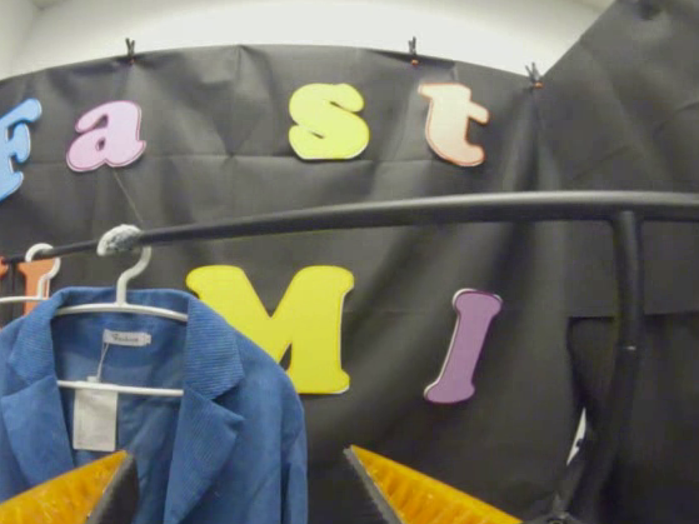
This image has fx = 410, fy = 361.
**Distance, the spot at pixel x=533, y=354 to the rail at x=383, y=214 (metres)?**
about 0.798 m

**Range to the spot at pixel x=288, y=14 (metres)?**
about 1.300 m

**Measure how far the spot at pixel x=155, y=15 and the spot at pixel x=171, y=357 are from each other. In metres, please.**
about 1.736 m

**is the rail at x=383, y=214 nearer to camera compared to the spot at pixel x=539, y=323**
yep

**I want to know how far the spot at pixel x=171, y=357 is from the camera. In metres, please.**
about 0.363 m

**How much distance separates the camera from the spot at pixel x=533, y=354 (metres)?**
about 0.864 m

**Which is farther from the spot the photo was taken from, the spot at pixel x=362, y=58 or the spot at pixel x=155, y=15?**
the spot at pixel x=155, y=15

